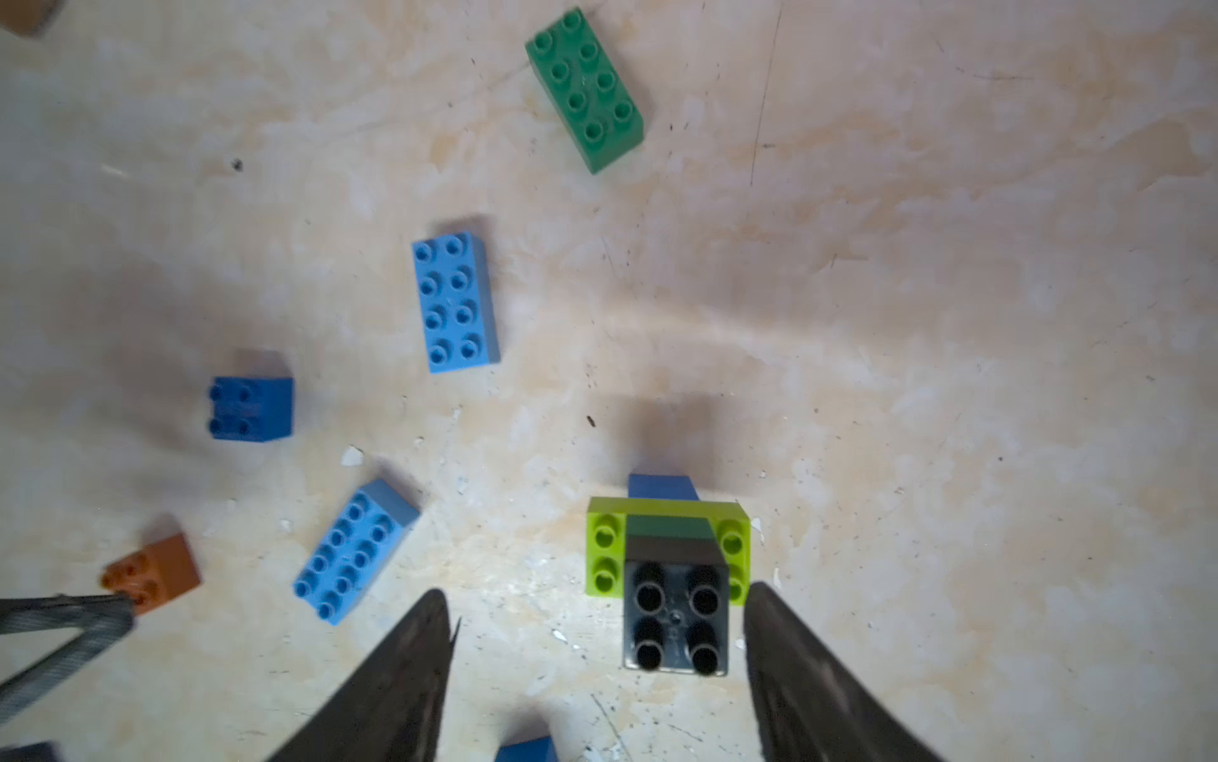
Query: Teleop here, how wide is the bottom blue brick at 378,517 so I can set the jaws in mm? Just the number.
Result: 33
Query: Please tell me whether the lime green brick at 611,512 or the bottom blue brick at 378,517 is farther from the camera.
Result: bottom blue brick
Query: Say the depth of the dark green brick at 577,75. Report lengths in mm. Just the number.
Result: 207
